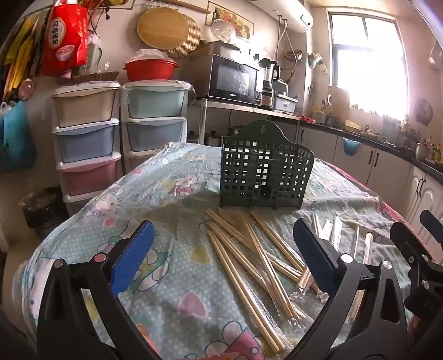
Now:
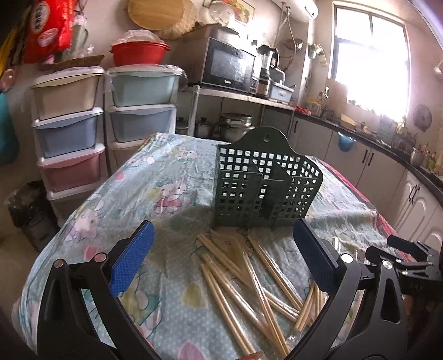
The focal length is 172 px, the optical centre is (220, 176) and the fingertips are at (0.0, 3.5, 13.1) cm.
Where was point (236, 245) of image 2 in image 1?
[240, 218]
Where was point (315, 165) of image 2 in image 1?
[307, 149]
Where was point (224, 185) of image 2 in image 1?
[227, 172]
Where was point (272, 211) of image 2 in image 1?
[272, 190]
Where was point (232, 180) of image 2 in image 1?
[233, 167]
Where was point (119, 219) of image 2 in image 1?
[136, 201]
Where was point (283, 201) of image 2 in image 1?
[281, 180]
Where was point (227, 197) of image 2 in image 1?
[230, 183]
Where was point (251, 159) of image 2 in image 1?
[251, 148]
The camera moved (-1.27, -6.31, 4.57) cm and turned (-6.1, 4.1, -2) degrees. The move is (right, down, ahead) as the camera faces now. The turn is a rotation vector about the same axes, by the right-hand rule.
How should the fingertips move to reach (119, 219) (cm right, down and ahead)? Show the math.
Match in image 1: (136, 201)
Lens distortion: too large to triangulate
Depth by eye: about 24.7 cm
Right of the camera: about -17.3 cm
Down from the camera: about 7.3 cm
From the fingertips = (right, down, depth) - fingertips = (-17.3, 7.3, 24.7) - (0.0, 3.5, 13.1) = (-17.3, 3.8, 11.6) cm
Between the fingers? no
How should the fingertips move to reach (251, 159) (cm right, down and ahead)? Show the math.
Match in image 1: (251, 148)
Lens distortion: small
Corrected for the turn = (251, 148) rotated by (6.1, -4.1, 2) degrees = (240, 130)
Shift in y = 130 - 159 = -29 px
Pixels from centre = 130 - 176 = -46 px
Depth = (focal length * move down - pixels from centre * move ahead) / shift = (172 * (-6.31) - (-46) * 4.57) / (-29) = (-1085.32 - (-210.22)) / (-29) = -875.1 / (-29) = 30.2 cm
Right of the camera: about 5.4 cm
Down from the camera: about -3.2 cm
From the fingertips = (right, down, depth) - fingertips = (5.4, -3.2, 30.2) - (0.0, 3.5, 13.1) = (5.4, -6.7, 17.1) cm
Between the fingers? no
